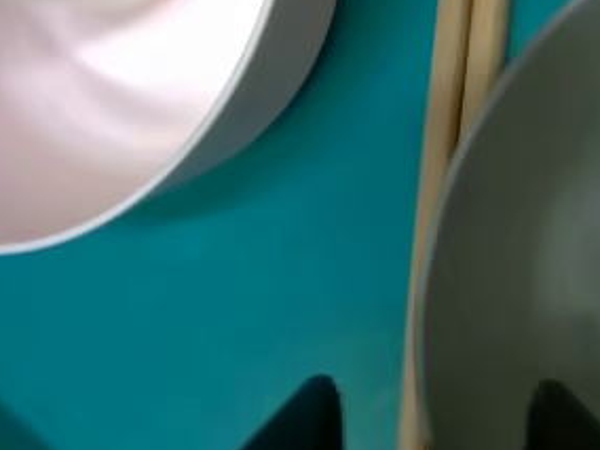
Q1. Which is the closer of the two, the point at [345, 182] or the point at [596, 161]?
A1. the point at [596, 161]

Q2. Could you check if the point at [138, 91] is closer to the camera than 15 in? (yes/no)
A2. yes

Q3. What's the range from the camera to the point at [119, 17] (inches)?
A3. approx. 6.5 in

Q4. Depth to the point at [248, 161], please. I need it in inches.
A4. approx. 6.2 in

